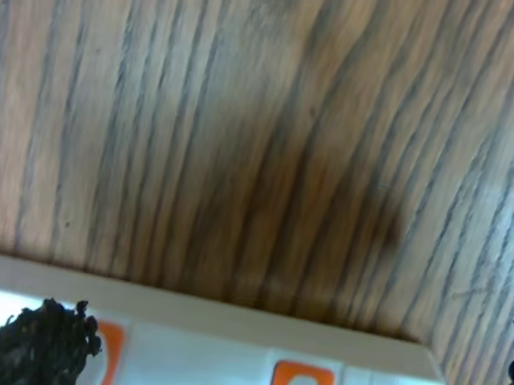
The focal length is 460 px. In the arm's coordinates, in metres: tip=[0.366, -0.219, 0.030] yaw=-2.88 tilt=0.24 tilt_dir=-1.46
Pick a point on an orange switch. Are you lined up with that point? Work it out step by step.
Orange switch: at (292, 370)
Spot straight below the gripper: (301, 261)
Offset right in the image ≈ -0.002 m
Offset up in the image ≈ -0.020 m
Image right, in the arm's axes = (cos(yaw), sin(yaw)) = (cos(-2.88), sin(-2.88)) = (-0.966, -0.259)
Image up, in the arm's axes = (-sin(yaw), cos(yaw)) = (0.259, -0.966)
Move = offset right × image right + offset up × image up = -0.002 × (-0.966, -0.259) + (-0.020) × (0.259, -0.966) = (-0.003, 0.020) m
Goal = tip + move = (0.366, -0.219) + (-0.003, 0.020) = (0.363, -0.199) m
Distance to move = √((-0.003)² + 0.020²) = 0.02022 m
Lined up (within 0.02 m)? 0.02022 ≥ 0.02, so no
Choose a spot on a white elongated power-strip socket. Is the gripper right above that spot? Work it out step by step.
White elongated power-strip socket: at (202, 357)
Spot straight below the gripper: (301, 261)
Offset right in the image ≈ -0.025 m
Offset up in the image ≈ -0.016 m
Image right, in the arm's axes = (cos(yaw), sin(yaw)) = (cos(-2.88), sin(-2.88)) = (-0.966, -0.259)
Image up, in the arm's axes = (-sin(yaw), cos(yaw)) = (0.259, -0.966)
Move = offset right × image right + offset up × image up = -0.025 × (-0.966, -0.259) + (-0.016) × (0.259, -0.966) = (0.020, 0.022) m
Goal = tip + move = (0.366, -0.219) + (0.020, 0.022) = (0.386, -0.197) m
Distance to move = √(0.020² + 0.022²) = 0.030 m
Lined up (within 0.02 m)? 0.030 ≥ 0.02, so no
